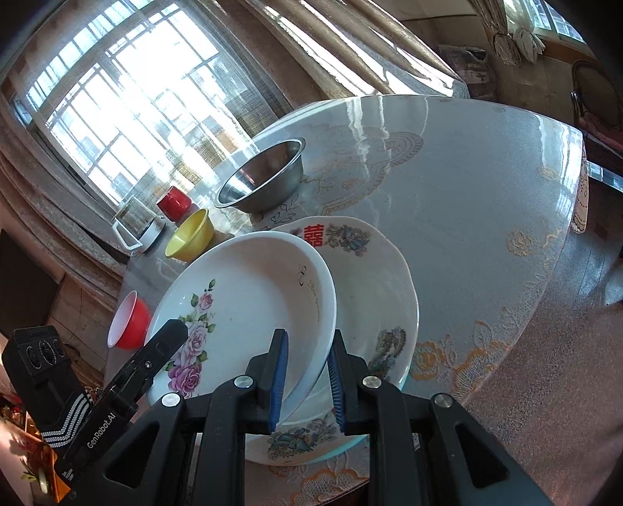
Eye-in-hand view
Q1. Which is farther from the spot the photo was taken from, point (279,95) or point (357,432)?
A1. point (279,95)

Q2. Does the camera see point (408,180) at a greater distance than point (344,174)? Answer yes or no.
A2. no

Q3. Check whether the distance from the camera to point (390,385) is below 3.2 cm. Answer yes or no.
A3. no

Q4. Is point (453,248) in front of point (273,386), as seen from the camera? Answer yes or no.
A4. no

Q5. distance point (344,174) and point (408,180)
I need it in cm.
A5. approximately 10.0 cm

